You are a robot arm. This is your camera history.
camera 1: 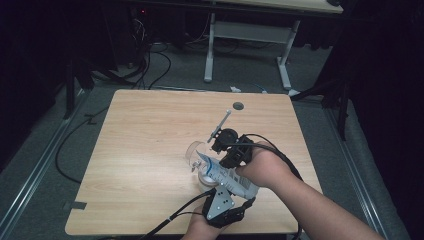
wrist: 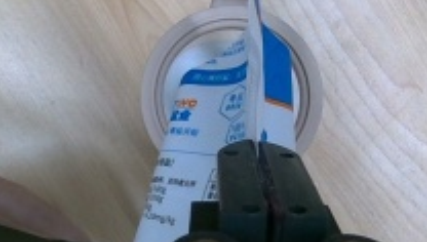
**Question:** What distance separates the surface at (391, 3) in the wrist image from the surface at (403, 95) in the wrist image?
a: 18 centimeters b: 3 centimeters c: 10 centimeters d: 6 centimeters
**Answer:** d

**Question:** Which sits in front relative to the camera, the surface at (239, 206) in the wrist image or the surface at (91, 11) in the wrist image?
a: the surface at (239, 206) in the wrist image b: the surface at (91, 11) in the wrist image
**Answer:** a

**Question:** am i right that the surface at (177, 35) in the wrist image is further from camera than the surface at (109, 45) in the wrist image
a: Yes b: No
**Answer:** b

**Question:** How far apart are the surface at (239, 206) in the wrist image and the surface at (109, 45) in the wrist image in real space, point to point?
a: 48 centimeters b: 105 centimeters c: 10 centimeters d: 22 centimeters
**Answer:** d

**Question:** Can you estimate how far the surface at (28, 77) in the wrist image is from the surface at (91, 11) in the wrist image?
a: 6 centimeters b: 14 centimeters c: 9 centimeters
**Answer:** a

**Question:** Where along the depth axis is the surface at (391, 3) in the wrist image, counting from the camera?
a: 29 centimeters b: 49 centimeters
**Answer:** a

